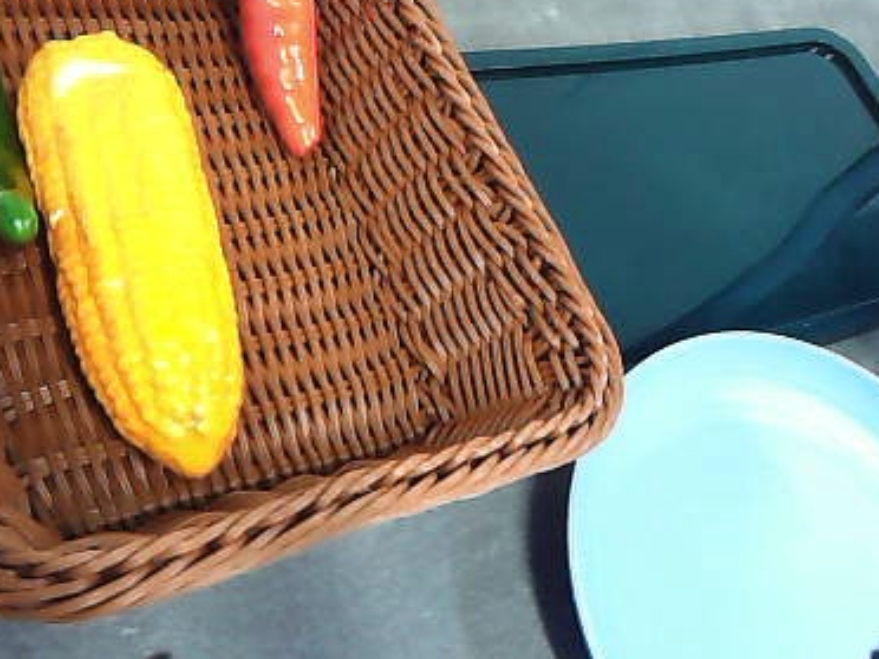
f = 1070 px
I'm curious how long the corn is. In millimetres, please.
134 millimeters
